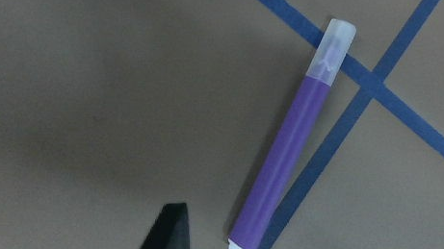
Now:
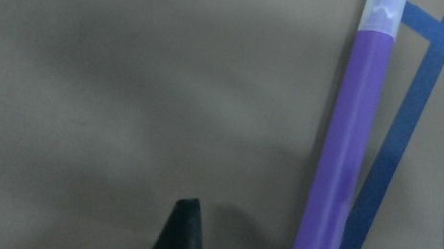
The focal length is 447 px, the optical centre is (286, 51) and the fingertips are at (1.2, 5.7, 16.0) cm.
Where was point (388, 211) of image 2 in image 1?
[308, 205]
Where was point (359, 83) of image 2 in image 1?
[300, 113]
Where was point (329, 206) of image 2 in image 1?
[264, 198]
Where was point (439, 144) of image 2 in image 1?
[354, 162]
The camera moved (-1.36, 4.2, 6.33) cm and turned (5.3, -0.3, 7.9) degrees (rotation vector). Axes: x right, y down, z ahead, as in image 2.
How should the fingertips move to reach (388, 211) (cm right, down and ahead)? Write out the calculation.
In image 1: (308, 205)
Lens distortion: small
Without the rotation = (308, 205) rotated by (-5.3, 0.3, -7.9) degrees = (336, 248)
Disparity in x = 336 - 388 = -52 px
Pixels from centre = 336 - 286 = 50 px
Depth = (focal length · move right - pixels from centre · move ahead) / disparity = (447 · (-1.36) - 50 · 6.33) / (-52) = (-607.92 - 316.5) / (-52) = -924.42 / (-52) = 17.8 cm
Right of the camera = (x - centre x) · depth / focal length = (388 - 286) · 17.8 / 447 = 4.1 cm
Down from the camera = (y - centre y) · depth / focal length = (211 - 51) · 17.8 / 447 = 6.4 cm
Offset = (right, down, depth) - fingertips = (4.1, 6.4, 17.8) - (1.2, 5.7, 16.0) = (2.9, 0.7, 1.8) cm
Would closing now pinch that exact spot? no
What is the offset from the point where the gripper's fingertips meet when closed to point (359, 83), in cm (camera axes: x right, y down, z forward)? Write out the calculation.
In image 1: (300, 113)
Lens distortion: small
Without the rotation = (300, 113) rotated by (-5.3, 0.3, -7.9) degrees = (314, 153)
Disparity in y = 153 - 83 = 70 px
Pixels from centre = 153 - 51 = 102 px
Depth = (focal length · move down - pixels from centre · move ahead) / disparity = (447 · 4.2 - 102 · 6.33) / 70 = (1877.4 - 645.66) / 70 = 1231.74 / 70 = 17.6 cm
Right of the camera = (x - centre x) · depth / focal length = (359 - 286) · 17.6 / 447 = 2.9 cm
Down from the camera = (y - centre y) · depth / focal length = (83 - 51) · 17.6 / 447 = 1.3 cm
Offset = (right, down, depth) - fingertips = (2.9, 1.3, 17.6) - (1.2, 5.7, 16.0) = (1.7, -4.4, 1.6) cm
Would closing now pinch that exact spot? no
